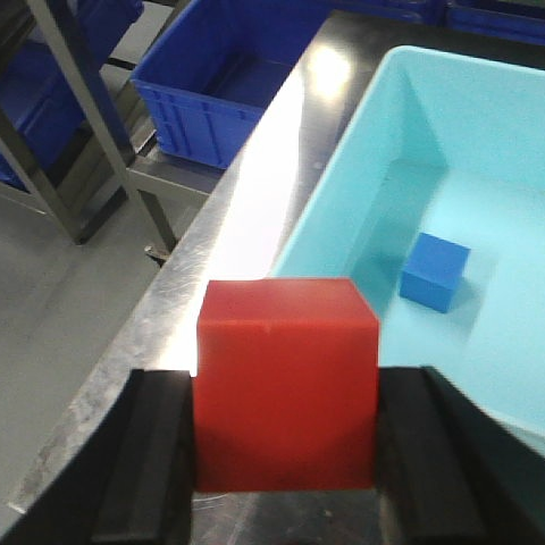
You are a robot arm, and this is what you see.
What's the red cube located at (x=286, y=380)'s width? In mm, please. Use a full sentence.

Side to side, the width of the red cube located at (x=286, y=380) is about 34 mm.

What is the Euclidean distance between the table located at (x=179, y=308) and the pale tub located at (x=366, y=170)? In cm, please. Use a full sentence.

The 3D distance between the table located at (x=179, y=308) and the pale tub located at (x=366, y=170) comes to 16.3 cm.

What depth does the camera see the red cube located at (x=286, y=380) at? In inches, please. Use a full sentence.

The camera is separated from the red cube located at (x=286, y=380) by 4.0 in.

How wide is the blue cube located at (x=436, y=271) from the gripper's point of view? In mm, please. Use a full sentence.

A grasp on the blue cube located at (x=436, y=271) requires a jaw opening of about 35 mm.

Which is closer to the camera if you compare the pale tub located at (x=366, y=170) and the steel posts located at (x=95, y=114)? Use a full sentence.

Of the pale tub located at (x=366, y=170) and the steel posts located at (x=95, y=114), nearest the camera position is the pale tub.

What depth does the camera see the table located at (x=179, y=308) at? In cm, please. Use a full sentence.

Seen from the camera, the table located at (x=179, y=308) lies at a depth of 39.1 cm.

